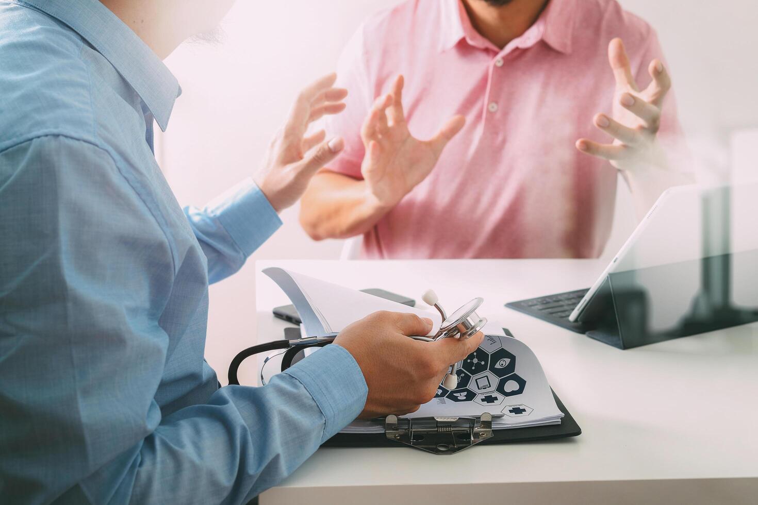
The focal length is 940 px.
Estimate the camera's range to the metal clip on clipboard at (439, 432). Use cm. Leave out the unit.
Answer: 79.9
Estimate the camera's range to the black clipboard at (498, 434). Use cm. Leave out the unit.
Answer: 79.8
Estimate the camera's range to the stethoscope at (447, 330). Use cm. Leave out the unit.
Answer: 82.3
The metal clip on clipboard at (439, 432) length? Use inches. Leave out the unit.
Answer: 3.6
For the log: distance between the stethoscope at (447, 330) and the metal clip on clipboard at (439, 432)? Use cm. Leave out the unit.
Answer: 8.9
